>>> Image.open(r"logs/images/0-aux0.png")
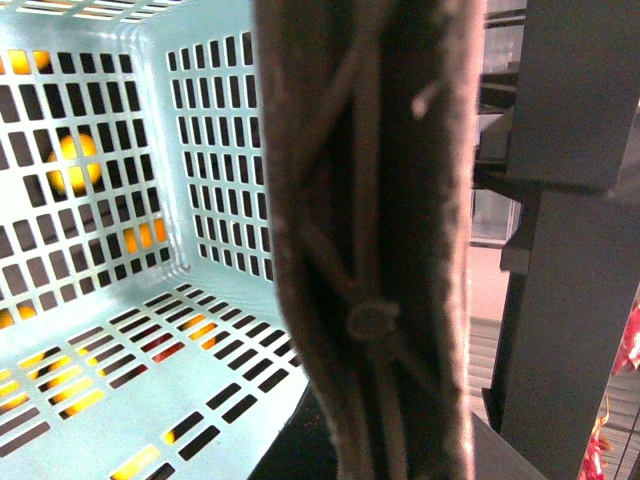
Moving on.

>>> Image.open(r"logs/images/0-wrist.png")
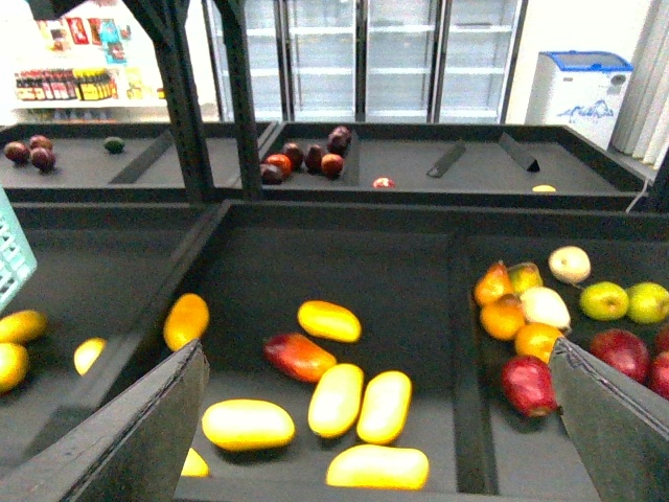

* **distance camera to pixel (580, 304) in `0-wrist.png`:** 77.8 cm
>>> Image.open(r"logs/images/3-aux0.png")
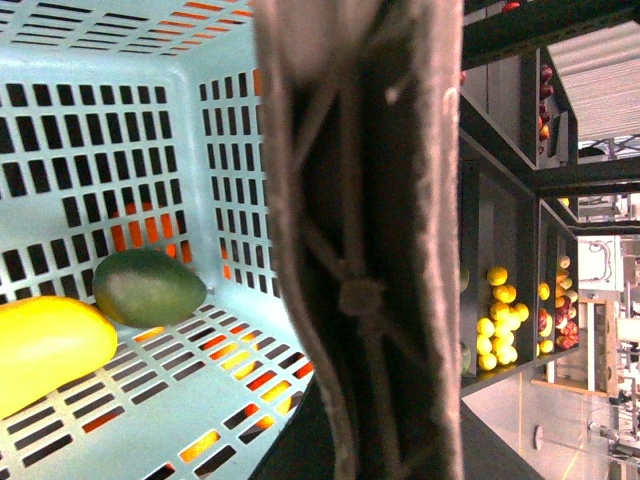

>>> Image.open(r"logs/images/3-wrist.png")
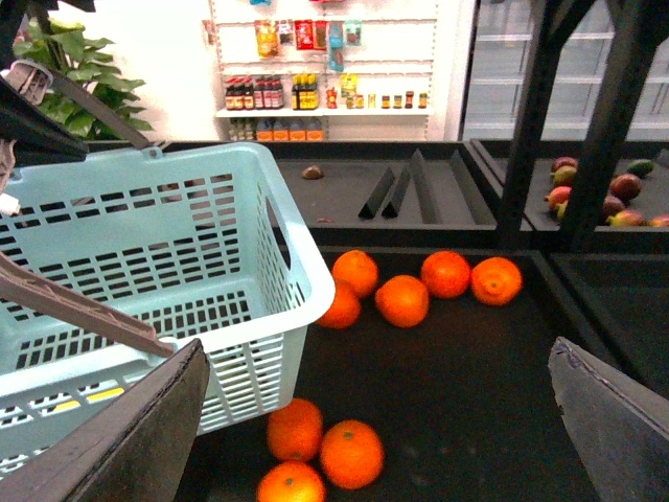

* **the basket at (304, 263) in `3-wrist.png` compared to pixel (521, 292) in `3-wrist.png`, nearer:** The basket at (304, 263) in `3-wrist.png`
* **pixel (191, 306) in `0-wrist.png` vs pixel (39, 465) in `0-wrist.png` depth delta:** 67.0 cm
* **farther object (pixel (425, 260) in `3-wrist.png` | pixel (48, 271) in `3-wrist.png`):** Pixel (425, 260) in `3-wrist.png`
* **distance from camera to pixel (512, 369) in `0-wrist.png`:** 60.2 cm
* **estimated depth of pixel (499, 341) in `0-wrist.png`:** 71.2 cm
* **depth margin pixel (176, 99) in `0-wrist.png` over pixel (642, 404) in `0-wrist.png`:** 82.3 cm
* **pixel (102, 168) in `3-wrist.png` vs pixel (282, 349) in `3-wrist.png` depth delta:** 9.0 cm
